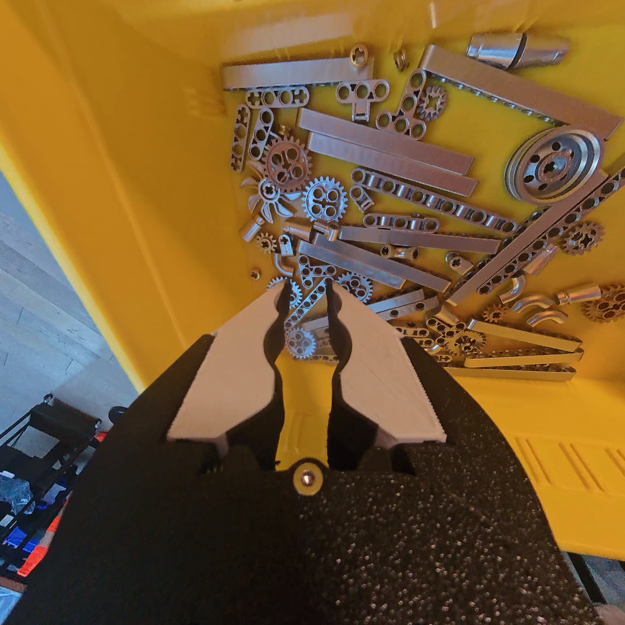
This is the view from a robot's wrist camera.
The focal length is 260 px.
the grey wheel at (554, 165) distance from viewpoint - 11.7 centimeters
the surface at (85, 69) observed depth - 7.5 centimeters
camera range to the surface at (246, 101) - 12.7 centimeters
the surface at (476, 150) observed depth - 12.5 centimeters
